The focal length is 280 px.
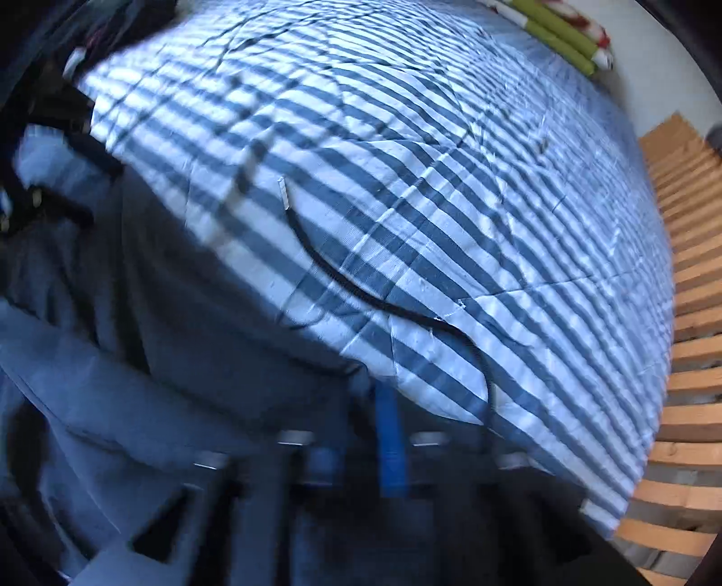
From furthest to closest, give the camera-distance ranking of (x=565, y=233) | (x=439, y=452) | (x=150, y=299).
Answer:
(x=565, y=233)
(x=150, y=299)
(x=439, y=452)

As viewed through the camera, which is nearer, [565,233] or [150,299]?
[150,299]

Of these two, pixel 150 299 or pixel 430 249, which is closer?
pixel 150 299

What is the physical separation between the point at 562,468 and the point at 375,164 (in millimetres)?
243

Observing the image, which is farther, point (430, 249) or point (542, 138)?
point (542, 138)

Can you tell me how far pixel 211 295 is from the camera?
4.47 inches

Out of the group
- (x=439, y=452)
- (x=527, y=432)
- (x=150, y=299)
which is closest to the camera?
(x=439, y=452)

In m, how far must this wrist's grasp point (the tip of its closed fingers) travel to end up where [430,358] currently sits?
0.035

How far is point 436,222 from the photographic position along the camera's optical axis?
0.485ft

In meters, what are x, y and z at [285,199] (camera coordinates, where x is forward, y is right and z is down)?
(0.130, -0.039, -0.057)

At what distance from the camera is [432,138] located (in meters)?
0.163

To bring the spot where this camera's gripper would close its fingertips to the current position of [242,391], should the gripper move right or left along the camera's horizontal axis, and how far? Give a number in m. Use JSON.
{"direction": "left", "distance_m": 0.053}

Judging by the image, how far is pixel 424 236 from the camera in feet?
0.473

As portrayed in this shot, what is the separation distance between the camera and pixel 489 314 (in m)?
0.145

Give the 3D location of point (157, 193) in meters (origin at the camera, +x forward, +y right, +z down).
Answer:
(0.116, -0.116, -0.067)

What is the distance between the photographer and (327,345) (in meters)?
0.123

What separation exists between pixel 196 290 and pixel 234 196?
0.171 ft

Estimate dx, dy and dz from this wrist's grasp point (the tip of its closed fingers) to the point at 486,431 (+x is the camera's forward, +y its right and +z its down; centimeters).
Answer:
(0.2, 6.5, 2.8)

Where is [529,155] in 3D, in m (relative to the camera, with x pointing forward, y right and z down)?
(0.193, 0.151, -0.142)

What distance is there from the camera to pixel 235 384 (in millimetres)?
110

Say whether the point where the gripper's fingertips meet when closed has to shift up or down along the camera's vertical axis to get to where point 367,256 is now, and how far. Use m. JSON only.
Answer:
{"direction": "up", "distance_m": 0.063}

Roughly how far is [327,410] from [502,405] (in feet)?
0.335

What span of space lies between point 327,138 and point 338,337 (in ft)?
0.385

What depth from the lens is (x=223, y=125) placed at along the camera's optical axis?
0.435 ft

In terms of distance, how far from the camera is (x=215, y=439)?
100 millimetres

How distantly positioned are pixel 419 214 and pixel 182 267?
0.412 ft

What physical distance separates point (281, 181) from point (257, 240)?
0.036 meters
